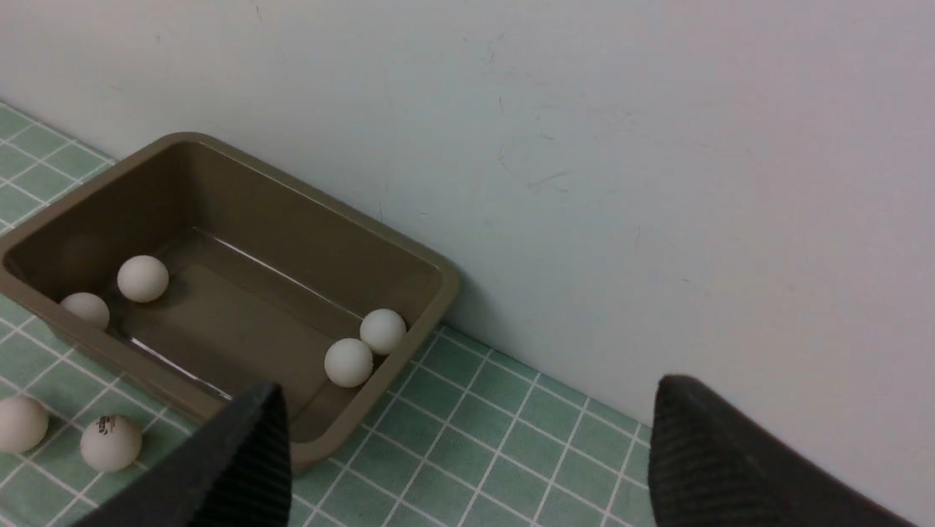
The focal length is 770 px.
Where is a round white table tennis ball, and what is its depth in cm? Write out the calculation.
Location: (112, 435)
Edges: (110, 415), (110, 471)
Size in pixels = 471 - 415 = 56 px
True size ≈ 3.8 cm
Distance from the camera = focal length · true size / size in pixels = 770 · 3.8 / 56 = 52.2 cm
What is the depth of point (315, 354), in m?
0.657
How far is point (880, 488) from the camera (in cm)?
59.9
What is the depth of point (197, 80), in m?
0.674
